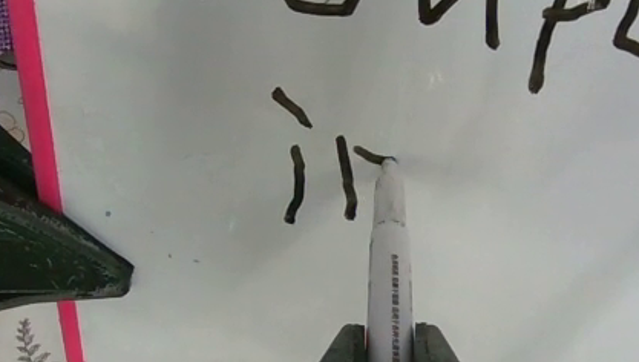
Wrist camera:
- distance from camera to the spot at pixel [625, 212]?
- Roughly 18.9 cm.
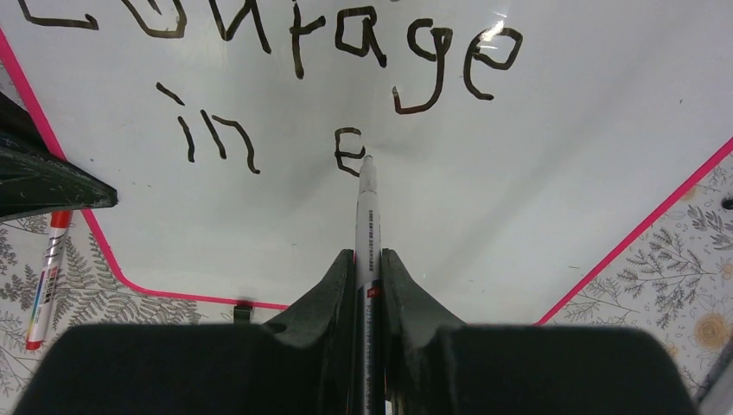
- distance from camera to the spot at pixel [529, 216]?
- Roughly 23.0 cm.
